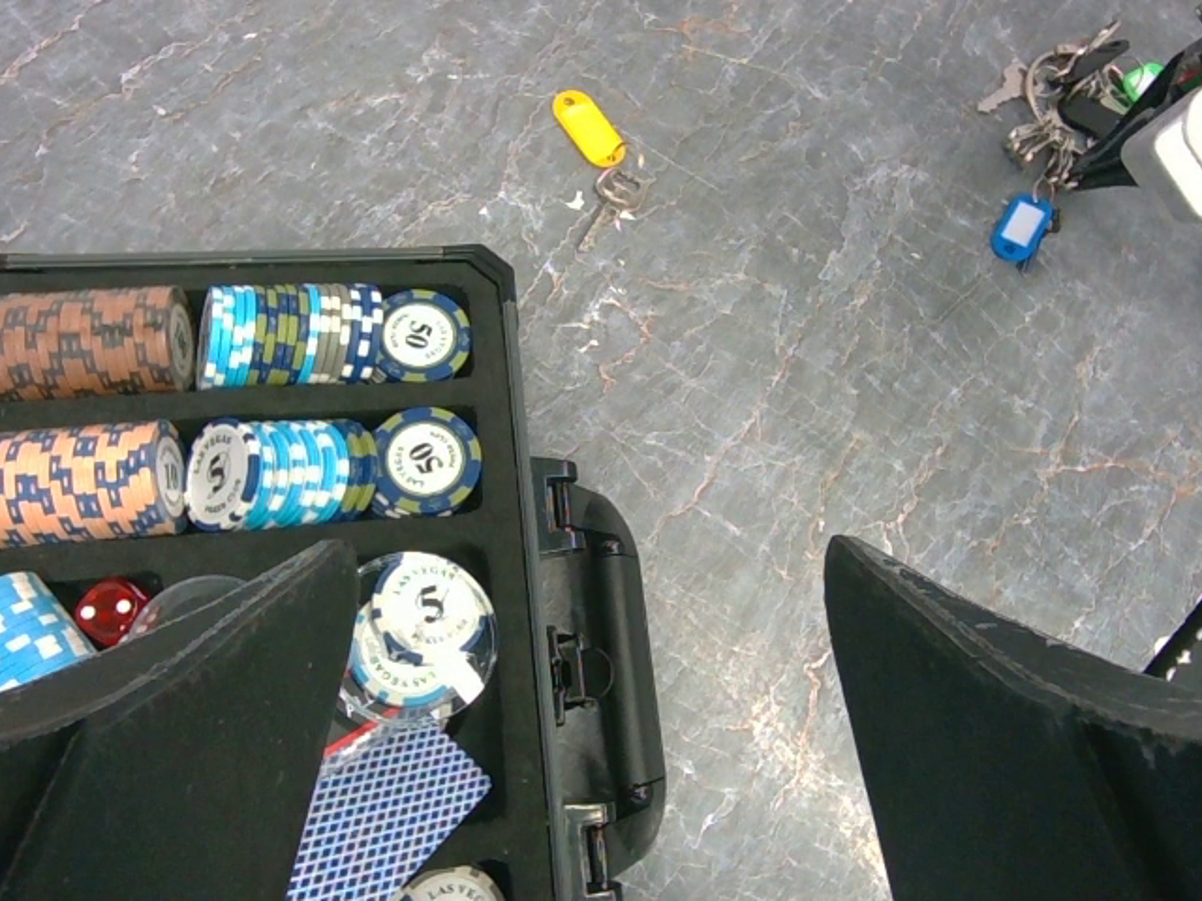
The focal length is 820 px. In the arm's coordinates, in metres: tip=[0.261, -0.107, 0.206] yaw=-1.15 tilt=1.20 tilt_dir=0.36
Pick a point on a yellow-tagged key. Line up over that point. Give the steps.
Yellow-tagged key: at (581, 117)
Where the gripper would land: (528, 632)
Gap right in the image ≈ 0.027 m
Gap up in the image ≈ 0.261 m
Image right, in the arm's axes = (cos(yaw), sin(yaw)) = (cos(-1.15), sin(-1.15)) = (0.408, -0.913)
Image up, in the arm's axes = (-sin(yaw), cos(yaw)) = (0.913, 0.408)
Move = gap right × image right + gap up × image up = 0.027 × (0.408, -0.913) + 0.261 × (0.913, 0.408) = (0.249, 0.082) m
Target = tip + move = (0.261, -0.107) + (0.249, 0.082) = (0.510, -0.025) m
Length of the move = √(0.249² + 0.082²) = 0.262 m
Lined up before moving (within 0.02 m)? 0.262 ≥ 0.02, so no
